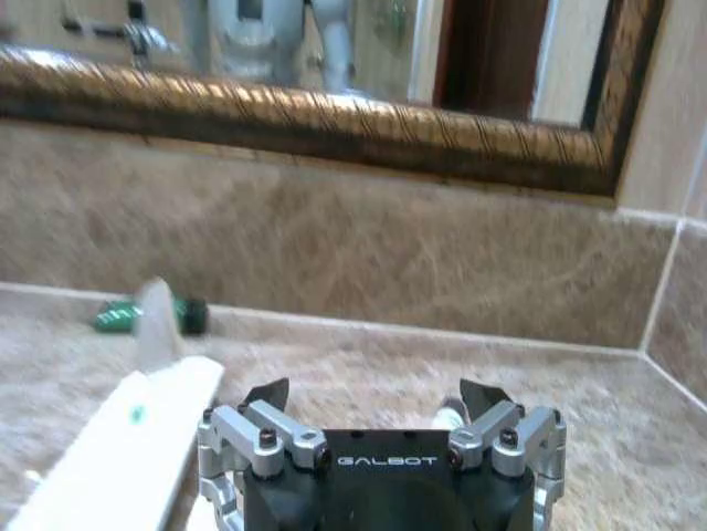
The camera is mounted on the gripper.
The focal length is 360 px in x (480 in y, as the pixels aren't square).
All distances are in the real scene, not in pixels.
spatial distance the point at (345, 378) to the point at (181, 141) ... 0.230 meters.
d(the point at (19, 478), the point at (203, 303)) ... 0.158 meters.
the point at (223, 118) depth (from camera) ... 0.331 meters.
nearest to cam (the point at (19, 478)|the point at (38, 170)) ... The point at (19, 478).
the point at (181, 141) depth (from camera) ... 0.342 meters.
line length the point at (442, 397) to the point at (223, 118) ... 0.275 meters.
